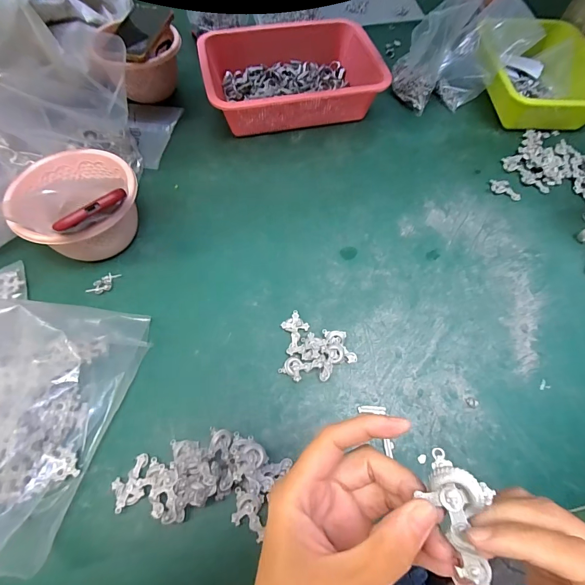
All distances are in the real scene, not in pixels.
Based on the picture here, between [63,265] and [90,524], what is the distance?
321 millimetres

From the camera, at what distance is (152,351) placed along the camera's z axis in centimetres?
41.2

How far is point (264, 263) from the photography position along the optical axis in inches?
19.07

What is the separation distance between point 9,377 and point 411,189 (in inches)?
22.77

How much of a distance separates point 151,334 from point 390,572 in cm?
35.6

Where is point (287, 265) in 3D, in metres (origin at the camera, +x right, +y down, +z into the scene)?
(-0.008, -0.037, 0.484)

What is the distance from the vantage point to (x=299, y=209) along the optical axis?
0.527 m

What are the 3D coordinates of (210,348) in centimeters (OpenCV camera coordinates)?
(-10.1, 6.9, 42.4)

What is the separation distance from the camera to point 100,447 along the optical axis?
365 millimetres

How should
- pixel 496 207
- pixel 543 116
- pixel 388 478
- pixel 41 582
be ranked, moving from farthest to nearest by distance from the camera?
pixel 543 116 > pixel 496 207 > pixel 41 582 > pixel 388 478

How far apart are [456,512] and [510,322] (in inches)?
14.13

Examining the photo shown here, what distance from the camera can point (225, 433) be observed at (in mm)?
364

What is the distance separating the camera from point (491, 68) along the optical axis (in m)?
0.641

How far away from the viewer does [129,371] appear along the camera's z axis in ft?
1.314

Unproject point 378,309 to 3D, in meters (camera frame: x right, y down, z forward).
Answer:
(0.112, 0.023, 0.452)

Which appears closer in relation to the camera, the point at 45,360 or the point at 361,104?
the point at 45,360

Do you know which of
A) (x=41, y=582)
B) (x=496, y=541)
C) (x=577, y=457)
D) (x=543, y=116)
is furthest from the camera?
(x=543, y=116)

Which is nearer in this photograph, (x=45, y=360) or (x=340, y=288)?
(x=45, y=360)

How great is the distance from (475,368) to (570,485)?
13.6 cm

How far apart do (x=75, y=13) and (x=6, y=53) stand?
145mm

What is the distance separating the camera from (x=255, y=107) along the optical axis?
0.595 m

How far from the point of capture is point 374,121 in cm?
64.1

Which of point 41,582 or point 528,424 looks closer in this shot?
point 41,582
